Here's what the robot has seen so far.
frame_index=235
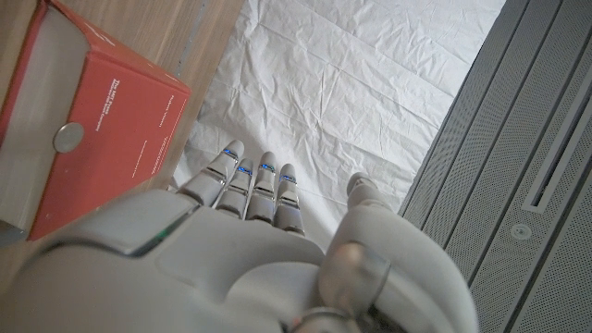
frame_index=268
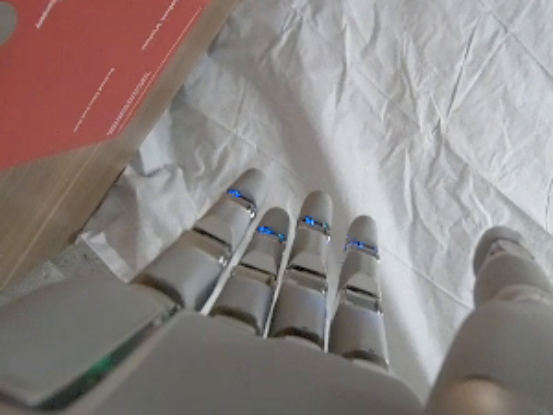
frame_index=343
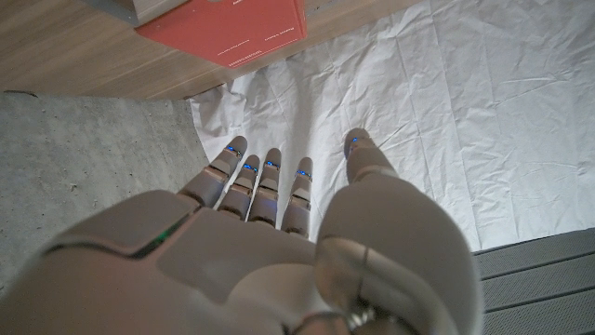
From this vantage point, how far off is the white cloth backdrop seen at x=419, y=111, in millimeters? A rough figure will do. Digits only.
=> 666
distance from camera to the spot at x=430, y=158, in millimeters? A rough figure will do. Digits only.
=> 703
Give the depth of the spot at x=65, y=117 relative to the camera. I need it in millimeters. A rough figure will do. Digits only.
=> 349
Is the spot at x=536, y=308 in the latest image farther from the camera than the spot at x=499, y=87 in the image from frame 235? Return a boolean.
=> False
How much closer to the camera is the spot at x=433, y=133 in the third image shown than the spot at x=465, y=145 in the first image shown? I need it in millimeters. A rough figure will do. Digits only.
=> 728
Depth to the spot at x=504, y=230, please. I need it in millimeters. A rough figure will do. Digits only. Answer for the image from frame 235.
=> 1083
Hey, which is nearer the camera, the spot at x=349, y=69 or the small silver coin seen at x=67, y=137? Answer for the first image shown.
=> small silver coin seen at x=67, y=137
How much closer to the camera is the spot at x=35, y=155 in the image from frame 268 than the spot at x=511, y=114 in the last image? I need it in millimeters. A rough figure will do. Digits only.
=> 331
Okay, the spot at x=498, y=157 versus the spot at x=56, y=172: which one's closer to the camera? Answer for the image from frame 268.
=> spot at x=56, y=172
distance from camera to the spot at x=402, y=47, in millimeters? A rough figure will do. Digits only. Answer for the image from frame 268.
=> 663
